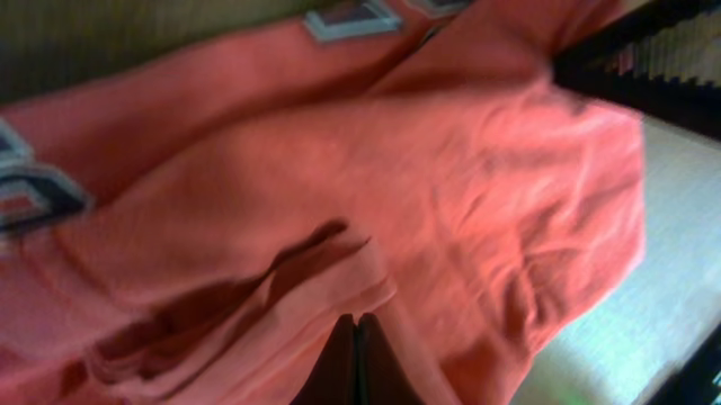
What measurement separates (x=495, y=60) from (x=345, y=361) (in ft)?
0.43

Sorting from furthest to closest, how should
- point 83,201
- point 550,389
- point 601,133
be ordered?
point 550,389 → point 601,133 → point 83,201

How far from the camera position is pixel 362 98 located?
12.5 cm

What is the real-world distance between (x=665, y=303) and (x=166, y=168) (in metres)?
0.38

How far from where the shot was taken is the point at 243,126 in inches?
4.20

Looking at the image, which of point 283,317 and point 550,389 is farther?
point 550,389

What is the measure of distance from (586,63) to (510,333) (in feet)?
0.39

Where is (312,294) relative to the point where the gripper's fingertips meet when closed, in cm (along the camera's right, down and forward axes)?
(-1.5, -0.4, 2.3)

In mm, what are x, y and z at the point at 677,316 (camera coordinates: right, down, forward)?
(277, 100, 318)

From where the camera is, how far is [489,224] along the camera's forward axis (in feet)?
0.53

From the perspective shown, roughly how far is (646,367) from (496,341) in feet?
0.86

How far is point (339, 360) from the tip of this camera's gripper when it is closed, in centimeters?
2.7

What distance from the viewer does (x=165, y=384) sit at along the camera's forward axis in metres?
0.10

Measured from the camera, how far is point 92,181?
0.10 metres

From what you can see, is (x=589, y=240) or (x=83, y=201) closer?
(x=83, y=201)

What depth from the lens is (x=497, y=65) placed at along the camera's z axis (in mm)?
146

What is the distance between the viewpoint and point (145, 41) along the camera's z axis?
11.0cm

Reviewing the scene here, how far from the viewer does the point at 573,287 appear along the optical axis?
17.7 cm

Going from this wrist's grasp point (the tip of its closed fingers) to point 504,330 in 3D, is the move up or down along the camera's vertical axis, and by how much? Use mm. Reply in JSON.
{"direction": "down", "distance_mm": 23}

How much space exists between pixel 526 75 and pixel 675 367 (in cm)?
36.4

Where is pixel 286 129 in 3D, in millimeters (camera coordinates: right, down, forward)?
(-23, -22, 110)

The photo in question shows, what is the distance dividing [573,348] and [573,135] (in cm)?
17.1

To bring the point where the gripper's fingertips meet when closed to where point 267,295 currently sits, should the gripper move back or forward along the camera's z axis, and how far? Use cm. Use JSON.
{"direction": "forward", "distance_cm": 1.9}

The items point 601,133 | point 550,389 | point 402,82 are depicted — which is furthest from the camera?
point 550,389

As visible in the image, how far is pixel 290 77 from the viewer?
0.401ft

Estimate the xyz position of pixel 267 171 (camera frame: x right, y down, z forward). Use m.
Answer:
(-0.028, -0.009, 0.108)
